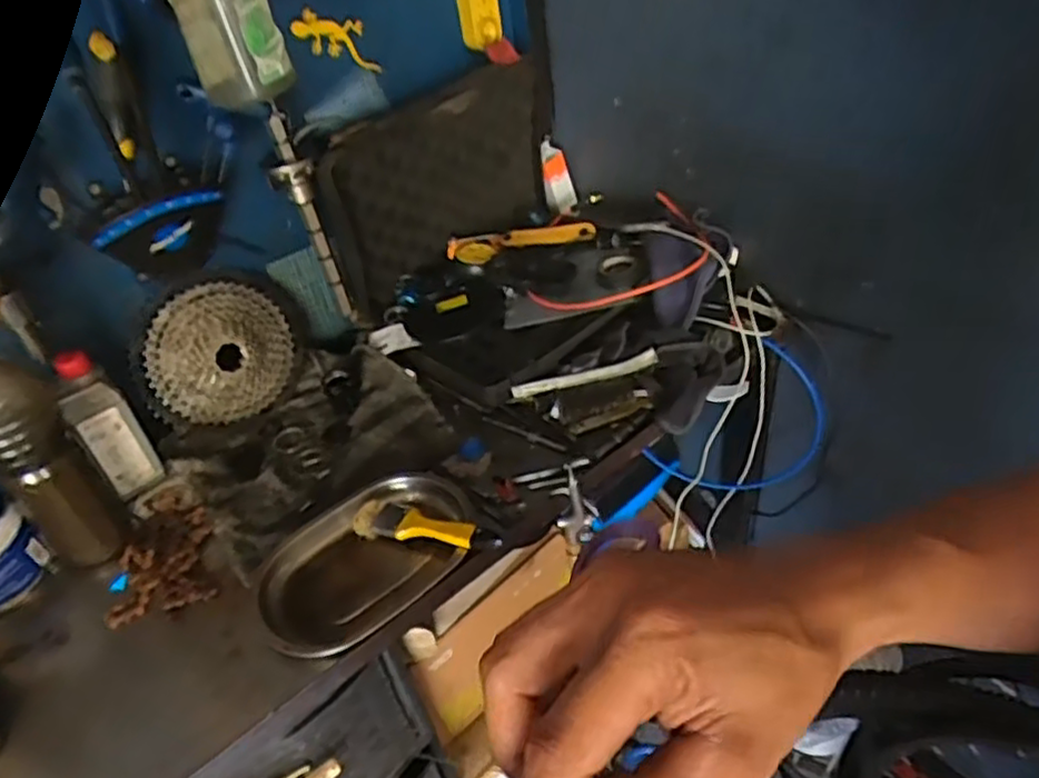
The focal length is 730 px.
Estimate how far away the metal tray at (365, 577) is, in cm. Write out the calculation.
Endpoints: (265, 630), (462, 491)
Real size ≈ 23.7 cm
Apparent size = √((462 - 265)² + (630 - 491)²) = 241 px
Depth = focal length · real size / apparent size = 730 · 23.7 / 241 = 71.8 cm
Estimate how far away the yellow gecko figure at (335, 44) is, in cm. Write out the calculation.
Endpoints: (293, 37), (377, 62)
Real size ≈ 10.0 cm
Apparent size = √((377 - 293)² + (62 - 37)²) = 88 px
Depth = focal length · real size / apparent size = 730 · 10.0 / 88 = 83.0 cm
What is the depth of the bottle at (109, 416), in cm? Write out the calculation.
Endpoints: (58, 354), (152, 487)
Real size ≈ 17.6 cm
Apparent size = √((152 - 58)² + (487 - 354)²) = 163 px
Depth = focal length · real size / apparent size = 730 · 17.6 / 163 = 78.8 cm
